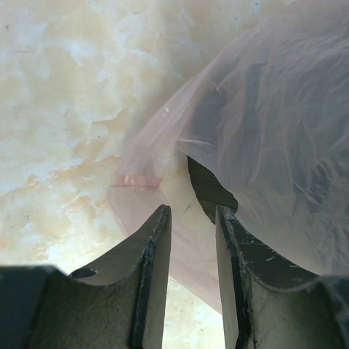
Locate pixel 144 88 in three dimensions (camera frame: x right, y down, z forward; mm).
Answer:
(-23, -67, 248)

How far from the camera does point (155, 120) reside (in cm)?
25.1

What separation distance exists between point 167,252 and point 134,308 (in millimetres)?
58

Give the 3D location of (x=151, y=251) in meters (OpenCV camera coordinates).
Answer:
(-0.007, 0.023, 0.092)

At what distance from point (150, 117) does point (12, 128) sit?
0.096 m

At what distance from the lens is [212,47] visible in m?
0.272

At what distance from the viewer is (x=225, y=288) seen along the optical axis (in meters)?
0.099

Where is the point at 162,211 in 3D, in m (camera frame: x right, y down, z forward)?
(-0.005, 0.016, 0.136)

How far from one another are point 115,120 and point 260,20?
0.173 meters

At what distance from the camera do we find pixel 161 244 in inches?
4.13

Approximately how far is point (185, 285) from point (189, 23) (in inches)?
8.70

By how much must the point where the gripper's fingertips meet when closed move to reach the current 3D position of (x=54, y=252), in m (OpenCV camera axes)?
(-0.093, 0.035, 0.075)

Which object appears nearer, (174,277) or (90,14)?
(90,14)

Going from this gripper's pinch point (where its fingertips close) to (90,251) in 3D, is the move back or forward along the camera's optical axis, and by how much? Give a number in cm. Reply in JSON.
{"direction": "forward", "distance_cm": 8.6}

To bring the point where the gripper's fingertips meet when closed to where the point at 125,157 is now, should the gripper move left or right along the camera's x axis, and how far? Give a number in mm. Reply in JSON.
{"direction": "left", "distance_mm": 45}

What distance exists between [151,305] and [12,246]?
0.543 feet

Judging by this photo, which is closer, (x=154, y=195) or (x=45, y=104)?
(x=45, y=104)

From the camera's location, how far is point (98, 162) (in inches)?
9.25

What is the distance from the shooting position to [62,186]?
0.225 meters

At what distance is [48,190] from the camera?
0.221 m

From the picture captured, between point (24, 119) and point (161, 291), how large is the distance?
0.162m

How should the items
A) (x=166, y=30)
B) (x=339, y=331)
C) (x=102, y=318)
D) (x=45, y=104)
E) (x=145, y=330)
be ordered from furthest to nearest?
1. (x=166, y=30)
2. (x=45, y=104)
3. (x=145, y=330)
4. (x=102, y=318)
5. (x=339, y=331)

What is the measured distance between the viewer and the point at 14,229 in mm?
214

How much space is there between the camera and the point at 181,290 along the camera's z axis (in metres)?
0.267

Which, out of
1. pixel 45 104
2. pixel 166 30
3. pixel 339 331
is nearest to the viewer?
pixel 339 331

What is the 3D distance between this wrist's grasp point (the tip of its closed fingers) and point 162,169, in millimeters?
110

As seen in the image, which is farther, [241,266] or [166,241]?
[166,241]
